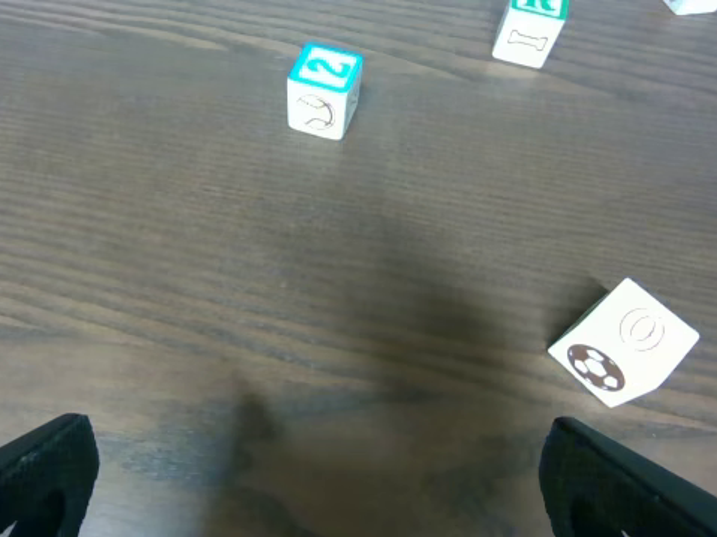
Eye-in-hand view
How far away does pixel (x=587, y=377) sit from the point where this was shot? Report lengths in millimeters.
190 mm
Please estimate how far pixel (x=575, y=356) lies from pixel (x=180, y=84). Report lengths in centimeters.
23.2 cm
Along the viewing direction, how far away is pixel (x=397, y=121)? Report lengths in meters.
0.257 m
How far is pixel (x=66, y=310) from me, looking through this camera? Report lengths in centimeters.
18.8 cm
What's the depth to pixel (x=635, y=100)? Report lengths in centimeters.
28.2 cm
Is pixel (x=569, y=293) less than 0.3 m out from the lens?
Yes
